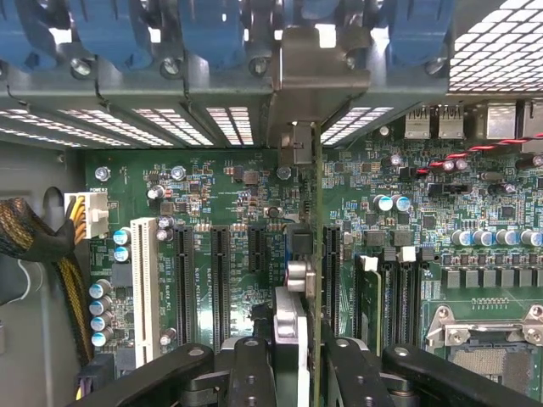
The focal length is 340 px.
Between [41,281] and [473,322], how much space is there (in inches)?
8.97

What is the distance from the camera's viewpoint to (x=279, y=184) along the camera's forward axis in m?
0.187

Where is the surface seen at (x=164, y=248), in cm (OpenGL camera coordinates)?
(-5.9, -2.3, -18.6)

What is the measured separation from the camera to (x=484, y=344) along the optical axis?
19.3cm

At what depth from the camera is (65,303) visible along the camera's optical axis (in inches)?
6.94

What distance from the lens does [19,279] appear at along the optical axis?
139 mm

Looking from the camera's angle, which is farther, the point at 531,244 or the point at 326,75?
the point at 531,244

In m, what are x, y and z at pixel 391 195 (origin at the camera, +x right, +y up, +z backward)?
(0.068, 0.007, -0.189)

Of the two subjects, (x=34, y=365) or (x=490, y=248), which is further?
(x=490, y=248)

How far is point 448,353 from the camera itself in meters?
0.194

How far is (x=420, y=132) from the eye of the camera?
6.79 inches

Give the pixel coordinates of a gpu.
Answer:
(316,280)

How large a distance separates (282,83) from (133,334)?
0.173 meters

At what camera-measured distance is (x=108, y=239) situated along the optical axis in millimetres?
186

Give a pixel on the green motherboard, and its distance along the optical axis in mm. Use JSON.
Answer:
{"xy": [230, 213], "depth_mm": 187}

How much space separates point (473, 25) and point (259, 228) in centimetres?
12.9

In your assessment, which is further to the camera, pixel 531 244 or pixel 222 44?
pixel 531 244

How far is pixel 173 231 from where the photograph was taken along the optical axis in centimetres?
18.4

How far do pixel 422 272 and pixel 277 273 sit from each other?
0.275 feet
